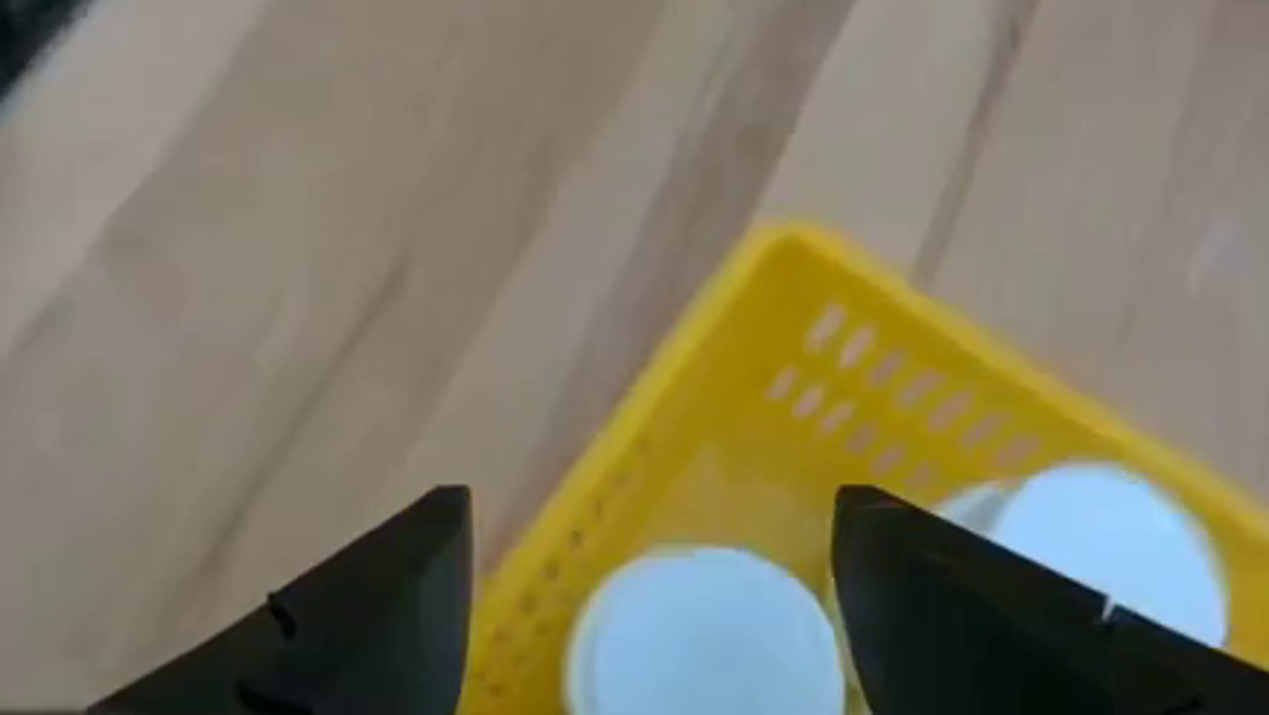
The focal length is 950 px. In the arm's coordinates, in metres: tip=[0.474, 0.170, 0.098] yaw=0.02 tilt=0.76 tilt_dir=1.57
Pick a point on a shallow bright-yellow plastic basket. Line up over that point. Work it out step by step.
Shallow bright-yellow plastic basket: pixel (824, 383)
Spot straight below the gripper: (624, 573)
Error right in the image: about 0.046 m
Error up in the image: about 0.047 m
Image right, in the arm's axes = (cos(yaw), sin(yaw)) = (cos(0.02), sin(0.02)) = (1.000, 0.020)
Image up, in the arm's axes = (-sin(yaw), cos(yaw)) = (-0.020, 1.000)
Move = error right * image right + error up * image up = 0.046 * (1.000, 0.020) + 0.047 * (-0.020, 1.000) = (0.045, 0.048) m
Target = tip + move = (0.474, 0.170) + (0.045, 0.048) = (0.519, 0.218) m
Distance to move = sqrt(0.045^2 + 0.048^2) = 0.066 m
Lined up before the move (within 0.02 m)? 0.066 >= 0.02, so no
